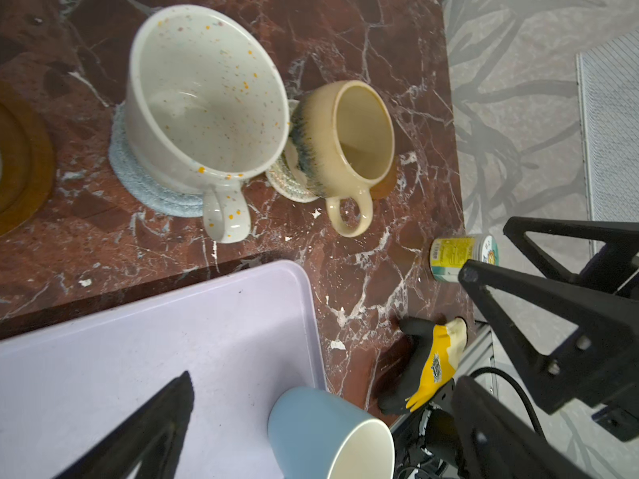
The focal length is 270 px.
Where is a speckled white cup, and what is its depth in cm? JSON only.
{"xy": [205, 110], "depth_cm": 23.3}
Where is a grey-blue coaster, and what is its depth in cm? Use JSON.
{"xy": [173, 203], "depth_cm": 22.4}
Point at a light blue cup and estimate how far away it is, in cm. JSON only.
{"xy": [330, 441], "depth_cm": 20.8}
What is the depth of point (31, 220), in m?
0.176
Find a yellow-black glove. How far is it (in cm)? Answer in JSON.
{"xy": [441, 340], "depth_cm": 45.0}
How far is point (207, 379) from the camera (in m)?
0.240
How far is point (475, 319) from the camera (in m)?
0.661
